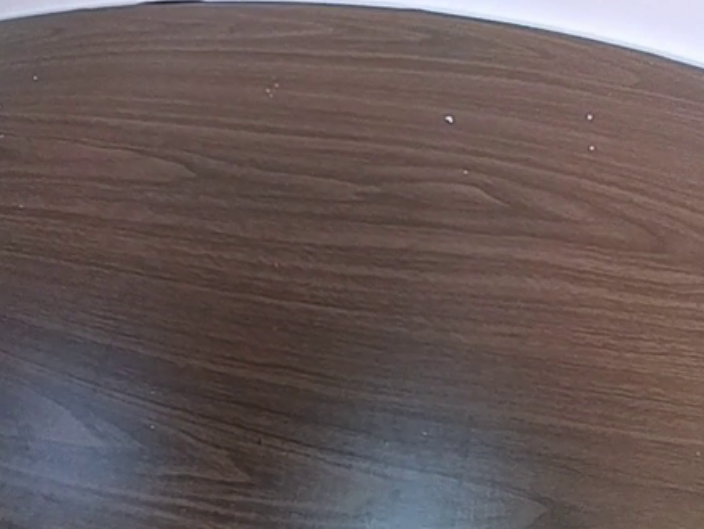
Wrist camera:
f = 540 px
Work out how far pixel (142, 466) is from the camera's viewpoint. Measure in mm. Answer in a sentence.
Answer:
In camera coordinates, pixel (142, 466) has a depth of 242 mm.
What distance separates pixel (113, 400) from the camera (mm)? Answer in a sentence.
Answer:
In this image, the depth of pixel (113, 400) is roughly 262 mm.
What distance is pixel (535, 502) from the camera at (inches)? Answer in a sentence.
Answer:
Along the camera's viewing axis, pixel (535, 502) is 8.9 in out.
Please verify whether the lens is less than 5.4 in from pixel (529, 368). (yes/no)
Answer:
no
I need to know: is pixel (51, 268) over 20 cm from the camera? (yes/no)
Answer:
yes
